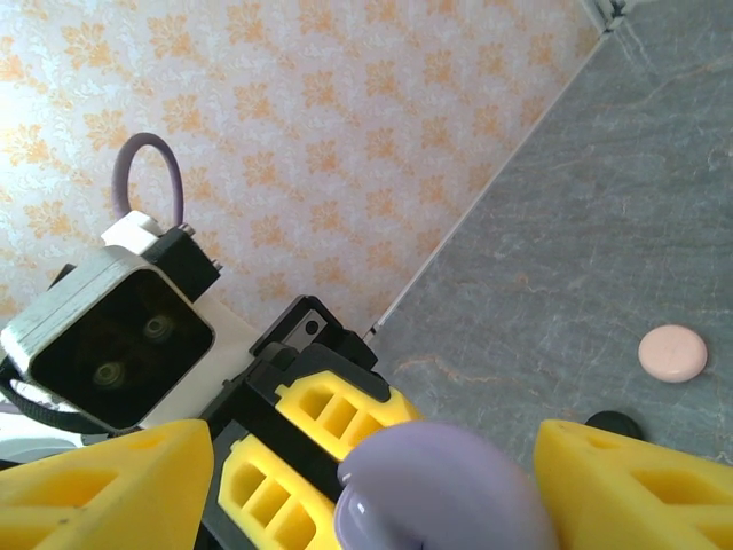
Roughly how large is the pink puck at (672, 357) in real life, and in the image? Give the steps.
True span ~ 4.8 cm
Opposite edges: (672, 325), (672, 382)
Span in pixels = 382 - 325 = 57 px
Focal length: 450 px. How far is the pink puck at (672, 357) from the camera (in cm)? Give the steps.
Depth = focal length * true span / span in pixels = 450 * 4.8 / 57 = 37.9 cm
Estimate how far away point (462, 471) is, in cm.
8.4
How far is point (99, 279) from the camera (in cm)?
12.4
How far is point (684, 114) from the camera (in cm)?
49.9
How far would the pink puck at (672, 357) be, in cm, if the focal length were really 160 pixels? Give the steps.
Depth = focal length * true span / span in pixels = 160 * 4.8 / 57 = 13.5 cm
